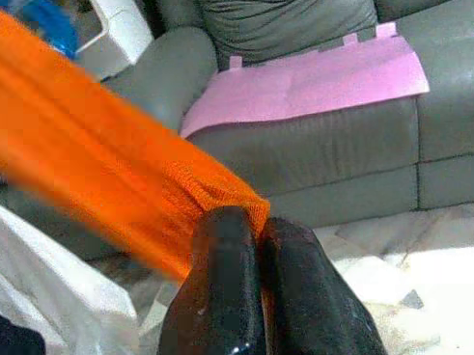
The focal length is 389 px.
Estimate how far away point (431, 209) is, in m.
1.022
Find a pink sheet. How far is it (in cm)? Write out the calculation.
Position in the image: (320, 76)
Endpoints: (198, 99), (416, 56)
Span in pixels = sqrt((416 - 198)^2 + (99 - 56)^2) = 222 px
True span ≈ 50.2 cm
Distance = focal length * true span / span in pixels = 389 * 50.2 / 222 = 88.0 cm
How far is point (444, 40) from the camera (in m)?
0.844
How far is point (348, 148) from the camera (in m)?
0.844
